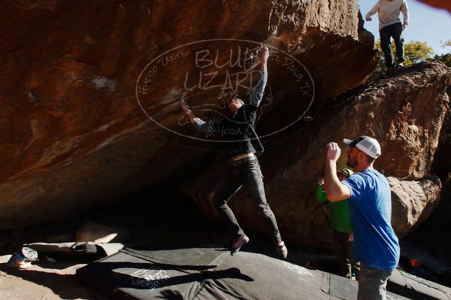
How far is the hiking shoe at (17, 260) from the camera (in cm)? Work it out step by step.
Edges: (6, 263), (31, 263)
Physical span parallel to the image plane ≈ 26.2 cm
Span in pixels = 31 - 6 = 25 px
Focal length ≈ 300 px
Distance from the camera = focal length × physical span / span in pixels = 300 × 26.2 / 25 = 314.4 cm
